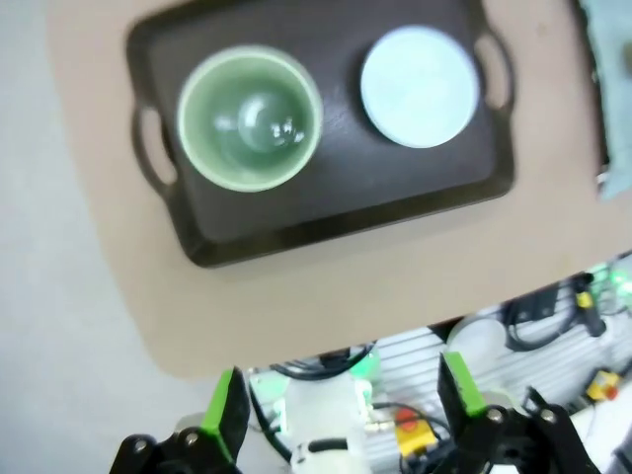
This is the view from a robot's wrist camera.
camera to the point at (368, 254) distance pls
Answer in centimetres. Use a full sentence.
Along the camera's viewing axis, the point at (368, 254) is 41.7 centimetres out.
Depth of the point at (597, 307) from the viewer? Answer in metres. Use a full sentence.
From the lens, the point at (597, 307) is about 0.615 metres away.
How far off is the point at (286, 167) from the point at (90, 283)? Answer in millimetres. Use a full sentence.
The point at (286, 167) lies at a distance from the point at (90, 283) of about 1180 millimetres.
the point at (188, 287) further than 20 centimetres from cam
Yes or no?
yes
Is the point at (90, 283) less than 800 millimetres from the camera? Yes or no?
no
